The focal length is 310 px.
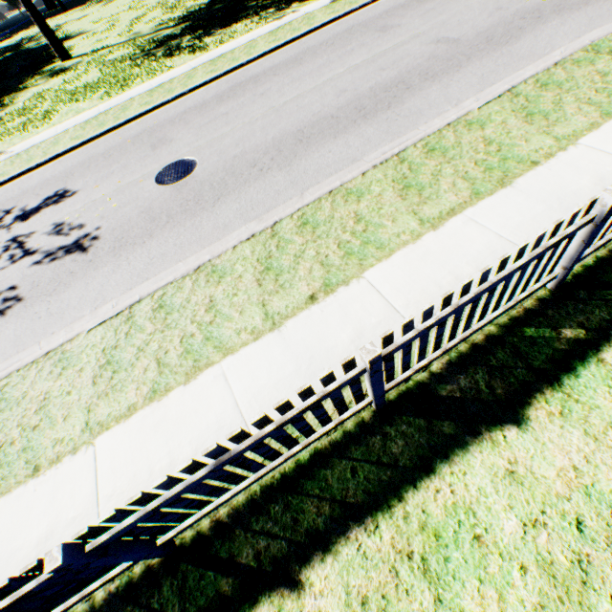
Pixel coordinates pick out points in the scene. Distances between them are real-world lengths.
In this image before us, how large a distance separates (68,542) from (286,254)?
3.88 m

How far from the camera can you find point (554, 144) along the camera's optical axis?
4.79 metres

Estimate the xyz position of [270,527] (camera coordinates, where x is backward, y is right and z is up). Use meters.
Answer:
(-2.91, -0.34, -2.11)

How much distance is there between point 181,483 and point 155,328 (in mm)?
2869

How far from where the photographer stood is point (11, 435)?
4105mm

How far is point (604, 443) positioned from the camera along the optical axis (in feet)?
8.78

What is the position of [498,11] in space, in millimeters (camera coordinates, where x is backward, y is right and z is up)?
(-8414, 5298, 8085)

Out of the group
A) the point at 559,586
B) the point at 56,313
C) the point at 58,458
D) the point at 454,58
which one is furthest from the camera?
the point at 454,58

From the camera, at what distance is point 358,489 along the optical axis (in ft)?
9.57

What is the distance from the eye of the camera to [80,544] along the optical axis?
2137 millimetres

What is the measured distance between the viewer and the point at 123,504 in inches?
128

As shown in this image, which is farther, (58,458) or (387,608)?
(58,458)

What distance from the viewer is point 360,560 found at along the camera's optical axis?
2.62 meters

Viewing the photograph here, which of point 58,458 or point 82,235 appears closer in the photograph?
point 58,458

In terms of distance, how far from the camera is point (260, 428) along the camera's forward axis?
7.62 ft

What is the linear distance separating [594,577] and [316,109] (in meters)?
9.01

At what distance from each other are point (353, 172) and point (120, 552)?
5933 mm

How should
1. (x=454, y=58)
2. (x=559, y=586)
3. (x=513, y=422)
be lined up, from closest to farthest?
(x=559, y=586) < (x=513, y=422) < (x=454, y=58)

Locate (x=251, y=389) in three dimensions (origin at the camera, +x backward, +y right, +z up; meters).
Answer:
(-3.66, -0.65, -1.00)

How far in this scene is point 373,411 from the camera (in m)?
3.28

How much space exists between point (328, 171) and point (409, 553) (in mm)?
5898

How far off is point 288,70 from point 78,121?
8.41 meters

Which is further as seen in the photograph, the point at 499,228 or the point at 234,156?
the point at 234,156
